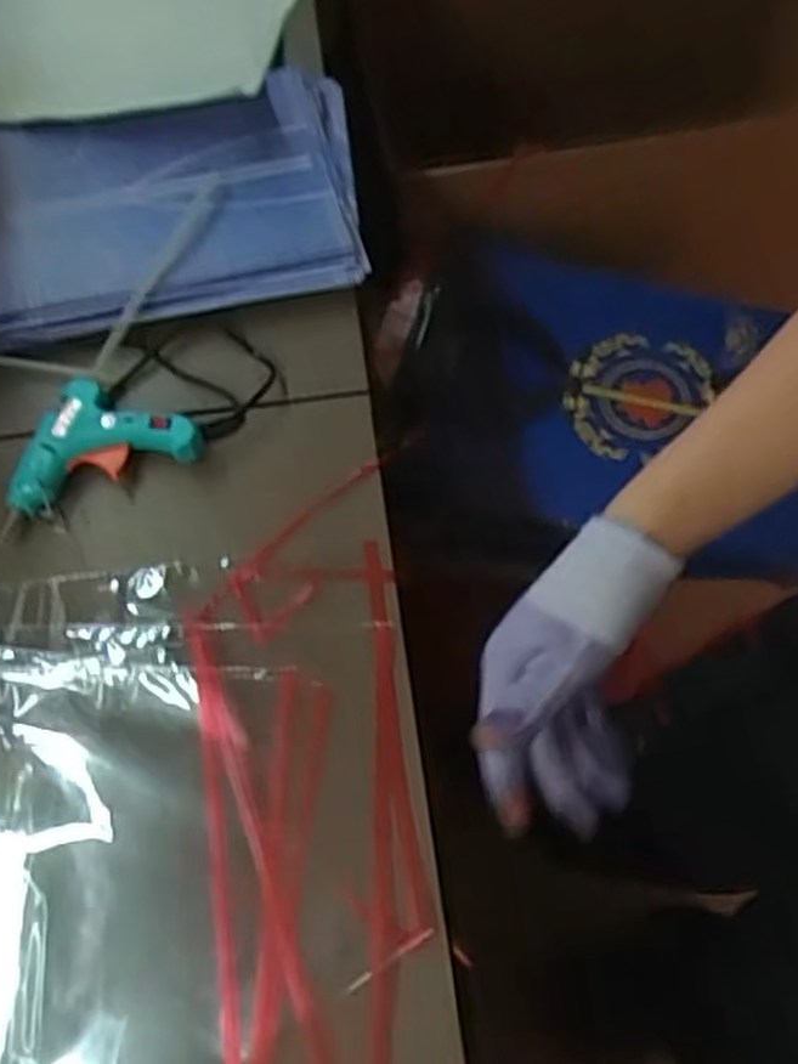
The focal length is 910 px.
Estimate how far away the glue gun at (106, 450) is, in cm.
62.7
